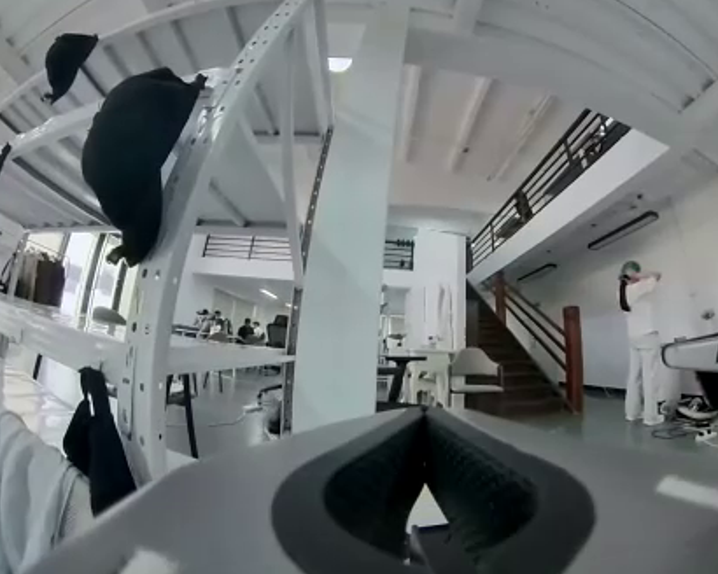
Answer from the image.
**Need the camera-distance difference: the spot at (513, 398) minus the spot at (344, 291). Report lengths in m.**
Something like 2.01 meters.

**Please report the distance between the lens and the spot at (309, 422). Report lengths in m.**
Approximately 0.66 meters.

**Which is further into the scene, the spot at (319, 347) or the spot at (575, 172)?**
The spot at (575, 172) is further away.

